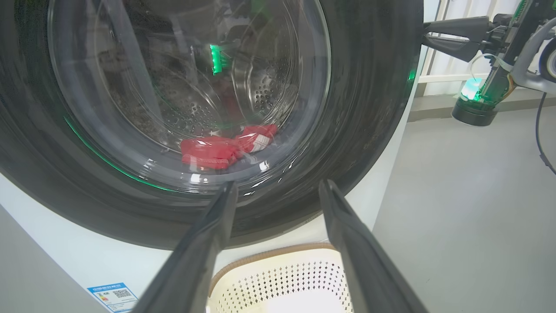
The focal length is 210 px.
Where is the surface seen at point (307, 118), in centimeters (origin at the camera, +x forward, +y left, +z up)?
(30.8, -4.3, 4.8)

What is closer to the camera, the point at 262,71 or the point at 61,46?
the point at 61,46

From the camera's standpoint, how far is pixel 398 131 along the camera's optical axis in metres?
0.334

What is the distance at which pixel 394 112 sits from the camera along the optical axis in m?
0.255

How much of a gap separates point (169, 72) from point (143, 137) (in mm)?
107

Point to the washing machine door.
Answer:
(369, 108)

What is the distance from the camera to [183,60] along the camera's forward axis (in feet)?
0.962

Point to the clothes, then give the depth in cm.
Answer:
[217,150], 34.7 cm

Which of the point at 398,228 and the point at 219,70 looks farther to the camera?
the point at 398,228

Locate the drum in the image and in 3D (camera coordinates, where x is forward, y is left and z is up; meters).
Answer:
(260,86), at (0.327, 0.027, 0.100)

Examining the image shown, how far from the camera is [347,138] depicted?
28.3cm

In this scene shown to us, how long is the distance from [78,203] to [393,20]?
404 mm

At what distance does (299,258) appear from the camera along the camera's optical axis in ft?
1.386

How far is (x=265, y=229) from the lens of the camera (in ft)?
1.044

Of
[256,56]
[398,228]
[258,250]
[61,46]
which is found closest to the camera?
[61,46]

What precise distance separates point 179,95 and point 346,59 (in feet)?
0.802

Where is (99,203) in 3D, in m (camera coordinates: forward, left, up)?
(0.250, 0.219, -0.064)

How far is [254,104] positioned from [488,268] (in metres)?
0.684

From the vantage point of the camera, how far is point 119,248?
325 millimetres

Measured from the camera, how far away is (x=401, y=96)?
0.808 feet
